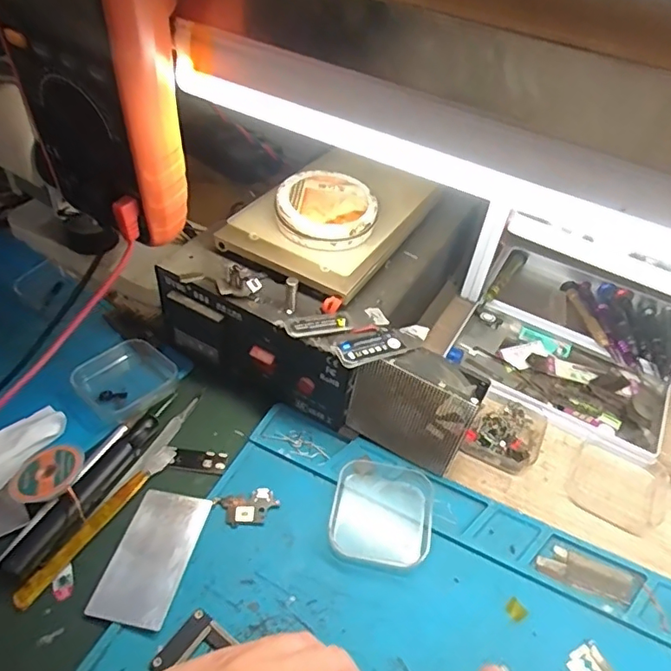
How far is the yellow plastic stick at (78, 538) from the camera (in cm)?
32.7
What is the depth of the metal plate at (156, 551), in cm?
32.2
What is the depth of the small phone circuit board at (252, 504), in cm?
34.6
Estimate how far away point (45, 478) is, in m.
0.335
